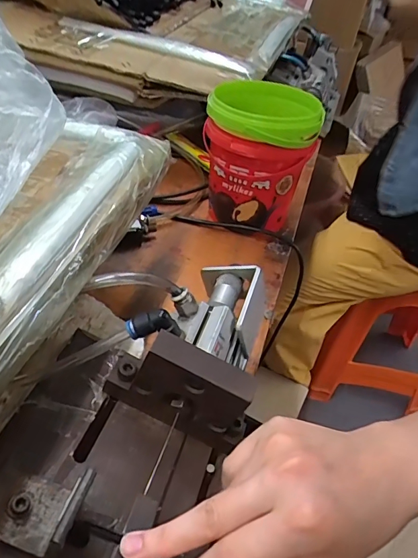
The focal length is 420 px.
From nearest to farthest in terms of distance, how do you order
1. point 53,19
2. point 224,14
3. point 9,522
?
point 9,522, point 53,19, point 224,14

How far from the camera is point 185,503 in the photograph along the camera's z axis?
0.905 ft

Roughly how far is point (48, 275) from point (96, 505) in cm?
14.2

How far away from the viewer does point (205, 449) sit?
0.305m

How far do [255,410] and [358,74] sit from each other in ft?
5.946

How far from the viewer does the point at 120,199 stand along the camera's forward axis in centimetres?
32.2

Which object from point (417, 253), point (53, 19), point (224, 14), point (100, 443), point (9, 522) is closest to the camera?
point (9, 522)

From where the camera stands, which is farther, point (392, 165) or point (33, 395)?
point (392, 165)

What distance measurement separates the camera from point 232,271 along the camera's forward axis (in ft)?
1.232

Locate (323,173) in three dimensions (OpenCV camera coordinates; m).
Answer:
(0.322, -0.297, 1.190)

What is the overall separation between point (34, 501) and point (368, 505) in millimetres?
180

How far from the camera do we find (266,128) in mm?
449

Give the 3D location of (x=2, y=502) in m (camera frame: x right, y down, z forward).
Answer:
(-0.113, 0.123, 0.232)

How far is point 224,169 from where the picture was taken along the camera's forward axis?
1.660ft

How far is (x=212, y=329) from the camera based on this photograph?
0.296 m

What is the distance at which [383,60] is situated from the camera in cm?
218.9

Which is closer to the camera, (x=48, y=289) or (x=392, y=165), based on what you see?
(x=48, y=289)

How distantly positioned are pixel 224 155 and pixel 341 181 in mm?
836

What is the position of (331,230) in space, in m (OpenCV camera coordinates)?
(0.259, -0.101, 0.895)

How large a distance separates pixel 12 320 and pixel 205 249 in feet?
1.037

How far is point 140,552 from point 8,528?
0.075 metres

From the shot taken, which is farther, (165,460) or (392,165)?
(392,165)

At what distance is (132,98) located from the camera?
0.669 meters
